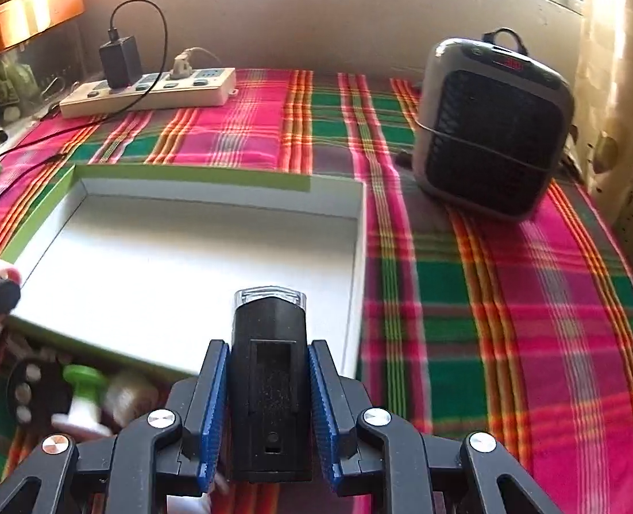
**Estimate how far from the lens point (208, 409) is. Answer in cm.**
7.9 cm

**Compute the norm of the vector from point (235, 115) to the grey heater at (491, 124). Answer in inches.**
10.5 in

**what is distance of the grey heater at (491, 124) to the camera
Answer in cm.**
21.2 cm

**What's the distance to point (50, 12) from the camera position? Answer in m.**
0.332 m

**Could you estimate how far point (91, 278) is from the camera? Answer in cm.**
20.7 cm

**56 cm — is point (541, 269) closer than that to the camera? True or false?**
true

